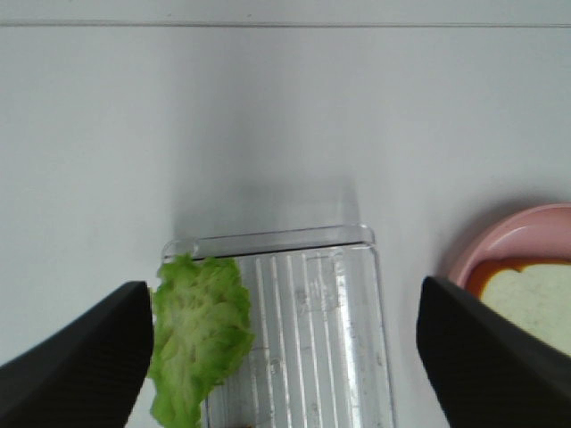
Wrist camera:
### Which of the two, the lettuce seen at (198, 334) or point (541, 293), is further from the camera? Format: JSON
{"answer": "point (541, 293)"}

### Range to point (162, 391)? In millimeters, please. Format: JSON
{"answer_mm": 223}

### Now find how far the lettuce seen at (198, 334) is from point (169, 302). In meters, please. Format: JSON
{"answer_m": 0.048}

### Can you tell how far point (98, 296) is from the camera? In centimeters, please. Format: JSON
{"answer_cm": 29.7}

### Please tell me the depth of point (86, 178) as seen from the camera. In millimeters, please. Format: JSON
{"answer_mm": 300}

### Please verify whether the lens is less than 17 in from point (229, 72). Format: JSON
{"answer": true}

